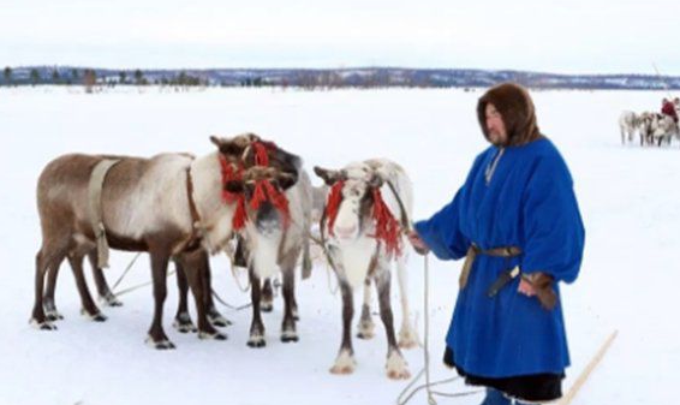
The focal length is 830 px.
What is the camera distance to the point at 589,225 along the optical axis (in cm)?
1105

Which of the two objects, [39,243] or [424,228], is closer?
[424,228]

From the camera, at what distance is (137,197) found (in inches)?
236

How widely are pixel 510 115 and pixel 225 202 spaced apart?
263cm

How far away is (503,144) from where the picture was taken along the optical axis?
3779 millimetres

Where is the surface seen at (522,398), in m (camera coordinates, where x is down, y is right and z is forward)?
(0.88, 0.82, 3.73)

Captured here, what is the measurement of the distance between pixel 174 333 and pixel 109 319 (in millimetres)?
645

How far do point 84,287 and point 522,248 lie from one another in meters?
3.97

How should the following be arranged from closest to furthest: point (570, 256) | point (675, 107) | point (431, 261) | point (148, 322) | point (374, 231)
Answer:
point (570, 256) → point (374, 231) → point (148, 322) → point (431, 261) → point (675, 107)

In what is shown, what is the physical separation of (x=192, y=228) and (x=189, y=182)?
33cm

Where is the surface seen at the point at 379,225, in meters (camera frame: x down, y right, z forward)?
(0.14, 0.24, 5.16)

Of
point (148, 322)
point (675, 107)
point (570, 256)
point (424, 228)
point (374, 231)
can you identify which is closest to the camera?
point (570, 256)

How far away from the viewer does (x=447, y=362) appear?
4206mm

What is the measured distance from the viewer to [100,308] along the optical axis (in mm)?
6870

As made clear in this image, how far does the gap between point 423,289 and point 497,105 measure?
4.29m

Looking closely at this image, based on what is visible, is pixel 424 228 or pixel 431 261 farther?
pixel 431 261

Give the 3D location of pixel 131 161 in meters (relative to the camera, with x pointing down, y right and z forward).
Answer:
(-0.31, -1.57, 6.24)

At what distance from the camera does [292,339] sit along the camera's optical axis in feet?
19.8

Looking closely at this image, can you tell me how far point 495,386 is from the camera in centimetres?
385

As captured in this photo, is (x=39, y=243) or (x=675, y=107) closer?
(x=39, y=243)

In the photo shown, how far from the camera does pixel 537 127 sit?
146 inches

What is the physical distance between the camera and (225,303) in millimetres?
6996

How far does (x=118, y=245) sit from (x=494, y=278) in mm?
3358
